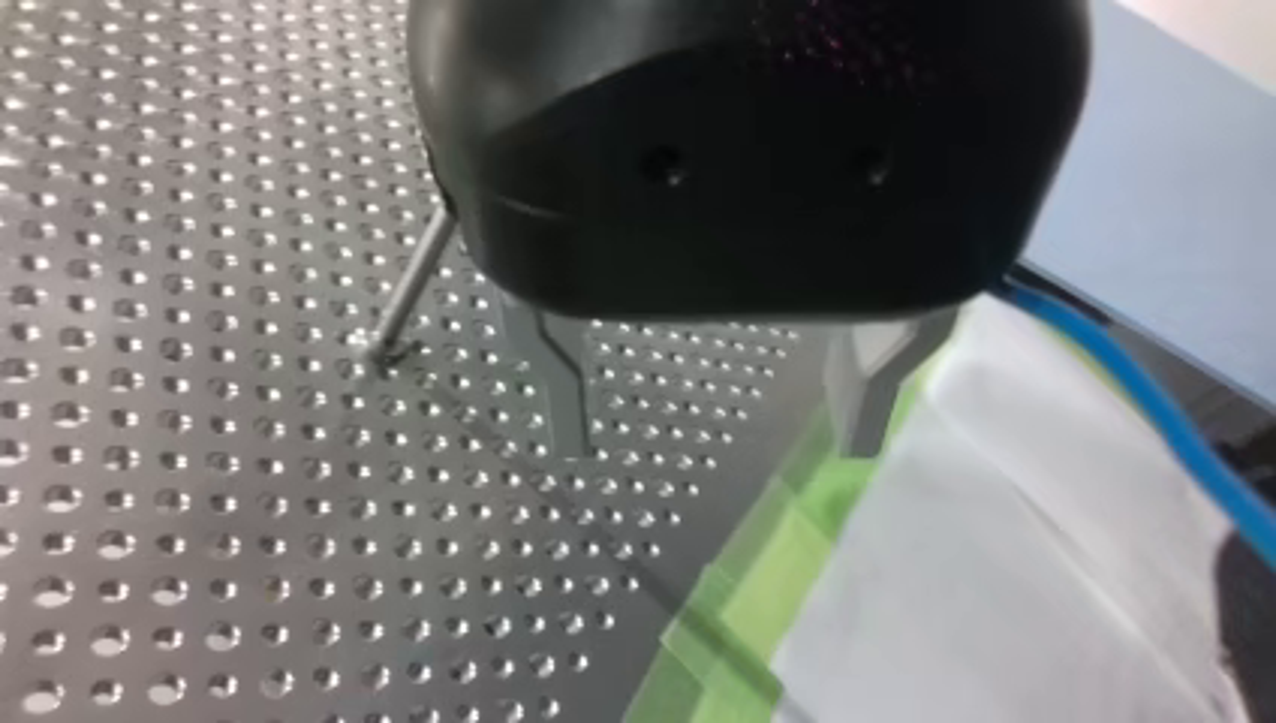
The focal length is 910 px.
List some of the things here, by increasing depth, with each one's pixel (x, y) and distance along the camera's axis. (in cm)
metal rod: [440, 227], 30.2 cm
green tape: [711, 667], 34.7 cm
white cloth: [1024, 546], 52.1 cm

